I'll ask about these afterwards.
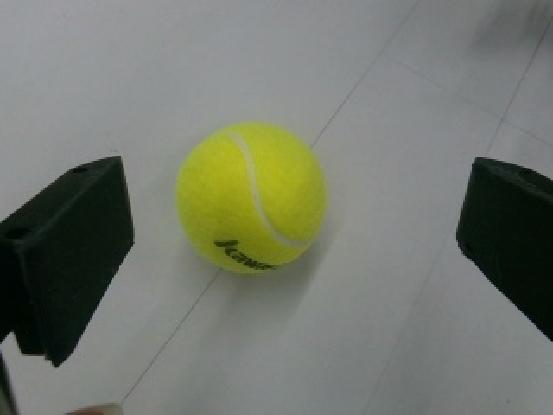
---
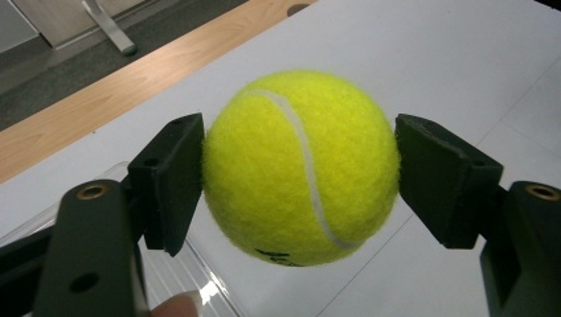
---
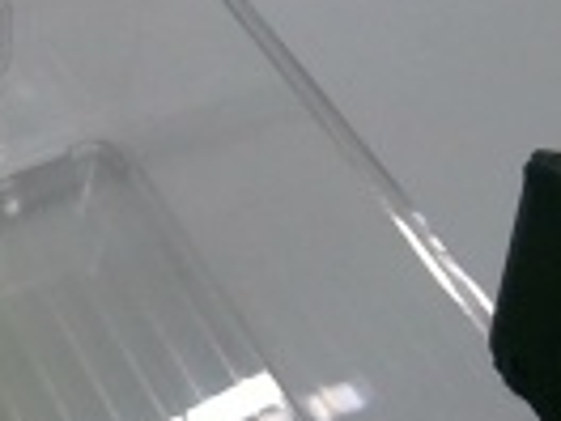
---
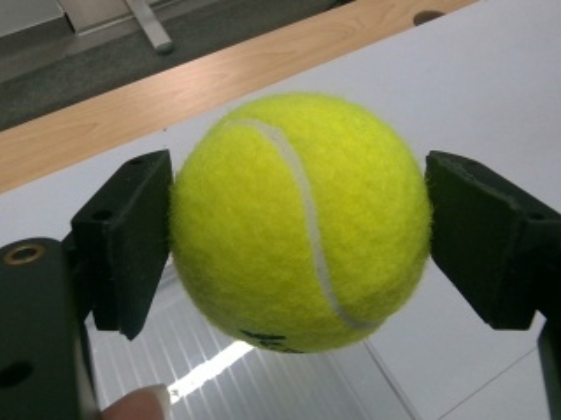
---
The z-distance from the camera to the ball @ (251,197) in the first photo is 14.0 cm.
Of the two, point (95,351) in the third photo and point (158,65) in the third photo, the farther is point (158,65) in the third photo.
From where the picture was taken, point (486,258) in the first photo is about 8.5 cm away.
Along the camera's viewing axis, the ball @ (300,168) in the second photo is 6.4 cm out.
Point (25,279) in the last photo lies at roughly 6.3 cm from the camera.
